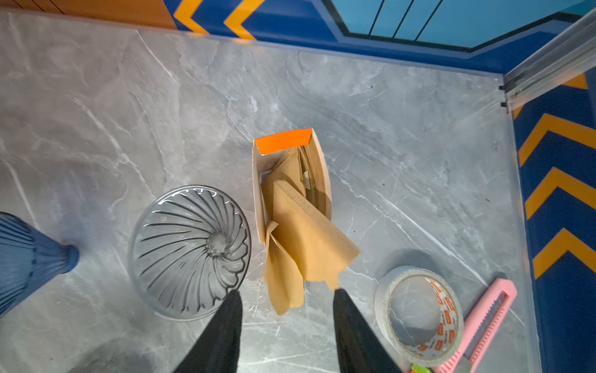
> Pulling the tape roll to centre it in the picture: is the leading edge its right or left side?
left
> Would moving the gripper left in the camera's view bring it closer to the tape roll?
no
